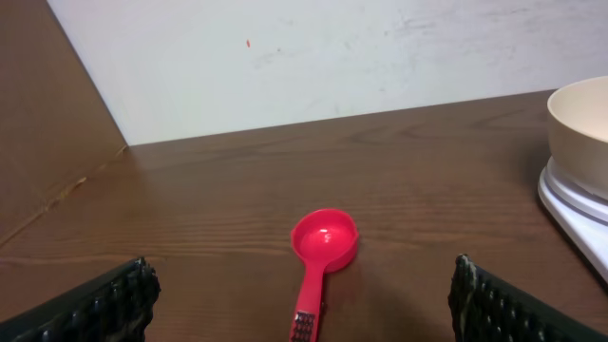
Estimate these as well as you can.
What horizontal direction, left or right, takes the scoop @ (324, 234) to the scale @ (577, 208) in this picture?
=> right
Would moving the gripper ahead by 40 centimeters leave its fingertips short of the scale @ (577, 208)?
=> No.
Looking at this image, if the gripper moves 9 centimeters forward, will the fingertips travel beyond the scoop @ (324, 234)?
=> No.
